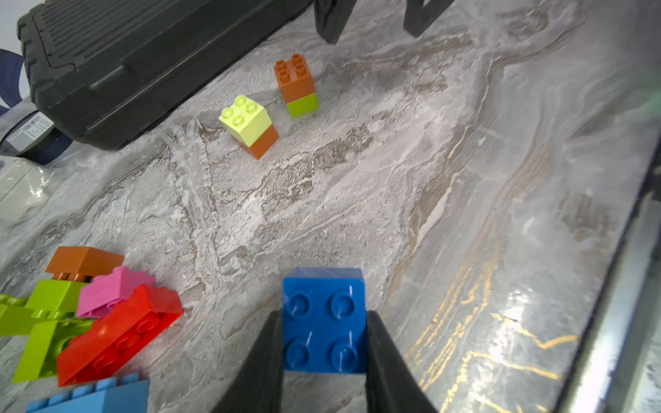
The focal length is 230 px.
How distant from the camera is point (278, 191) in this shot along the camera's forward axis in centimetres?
20.9

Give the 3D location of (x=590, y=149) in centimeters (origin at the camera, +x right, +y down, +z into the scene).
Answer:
(19.8, -3.2, 17.2)

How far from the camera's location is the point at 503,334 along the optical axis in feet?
0.445

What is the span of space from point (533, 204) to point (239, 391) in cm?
20.3

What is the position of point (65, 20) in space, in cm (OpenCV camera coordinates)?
(-32.0, -20.1, 28.2)

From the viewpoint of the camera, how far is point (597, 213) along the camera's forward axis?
15.3cm

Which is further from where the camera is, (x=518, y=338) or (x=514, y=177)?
(x=514, y=177)

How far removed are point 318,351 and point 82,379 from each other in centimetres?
17.7

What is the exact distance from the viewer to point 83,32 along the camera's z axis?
25.6cm

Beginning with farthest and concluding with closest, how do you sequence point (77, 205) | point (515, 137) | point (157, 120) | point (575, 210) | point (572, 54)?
point (157, 120) > point (77, 205) > point (572, 54) > point (515, 137) > point (575, 210)

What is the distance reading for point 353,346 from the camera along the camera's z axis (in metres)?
0.082

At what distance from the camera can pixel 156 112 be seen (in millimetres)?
272

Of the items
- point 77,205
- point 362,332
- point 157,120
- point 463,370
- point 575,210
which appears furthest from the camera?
point 157,120

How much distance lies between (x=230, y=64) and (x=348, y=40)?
15.8 cm

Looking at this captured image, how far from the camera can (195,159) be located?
24.6 centimetres

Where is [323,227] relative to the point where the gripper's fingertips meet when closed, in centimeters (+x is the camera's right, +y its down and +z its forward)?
(-0.2, -2.6, 9.0)

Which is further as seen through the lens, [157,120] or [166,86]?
[157,120]

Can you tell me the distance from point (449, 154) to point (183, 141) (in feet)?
0.899

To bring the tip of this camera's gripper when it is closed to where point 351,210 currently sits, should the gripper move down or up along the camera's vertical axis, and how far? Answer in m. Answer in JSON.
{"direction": "up", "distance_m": 0.039}

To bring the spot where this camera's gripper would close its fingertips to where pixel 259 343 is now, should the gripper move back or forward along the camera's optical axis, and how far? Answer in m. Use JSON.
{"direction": "back", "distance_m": 0.022}

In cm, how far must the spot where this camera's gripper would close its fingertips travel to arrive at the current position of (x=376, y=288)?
7.3

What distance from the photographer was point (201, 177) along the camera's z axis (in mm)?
233

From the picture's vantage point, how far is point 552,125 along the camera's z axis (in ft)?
0.611

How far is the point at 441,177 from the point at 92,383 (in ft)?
0.937

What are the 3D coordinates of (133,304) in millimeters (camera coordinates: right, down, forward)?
(-127, 68, 153)

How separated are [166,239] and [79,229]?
0.108 metres
